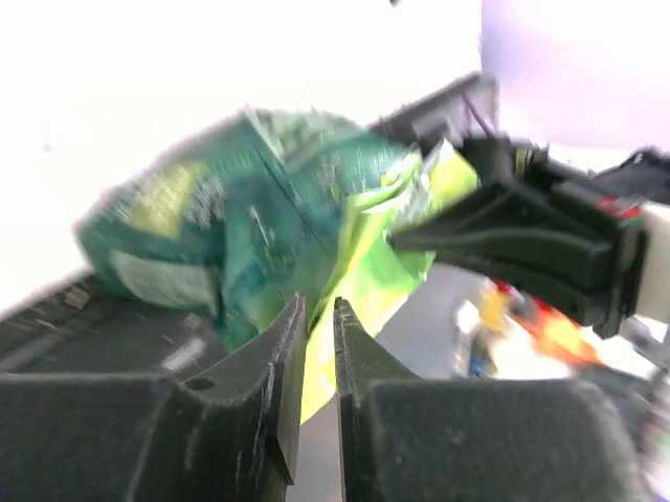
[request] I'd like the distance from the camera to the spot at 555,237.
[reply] 0.202 meters.
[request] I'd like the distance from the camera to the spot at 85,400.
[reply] 0.033 meters.
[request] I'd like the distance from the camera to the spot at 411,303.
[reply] 0.618 meters.
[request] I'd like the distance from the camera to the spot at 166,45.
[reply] 0.273 meters.
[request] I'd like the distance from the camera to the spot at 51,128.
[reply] 0.231 meters.
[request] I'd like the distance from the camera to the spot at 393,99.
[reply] 0.494 meters.
